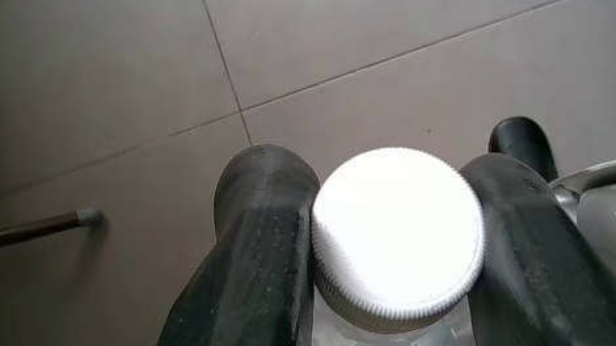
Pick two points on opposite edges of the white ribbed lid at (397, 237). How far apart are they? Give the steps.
Real size ≈ 2.8 cm
Opposite edges: (397, 148), (397, 328)
Size in the image = 328 - 148 = 180 px
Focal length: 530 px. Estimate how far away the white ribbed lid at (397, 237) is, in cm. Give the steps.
Depth = focal length × real size / size in the image = 530 × 2.8 / 180 = 8.2 cm
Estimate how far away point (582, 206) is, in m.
0.278
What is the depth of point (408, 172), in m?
0.086
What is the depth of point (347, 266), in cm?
7.8
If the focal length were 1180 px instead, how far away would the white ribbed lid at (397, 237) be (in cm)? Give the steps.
Depth = focal length × real size / size in the image = 1180 × 2.8 / 180 = 18.4 cm
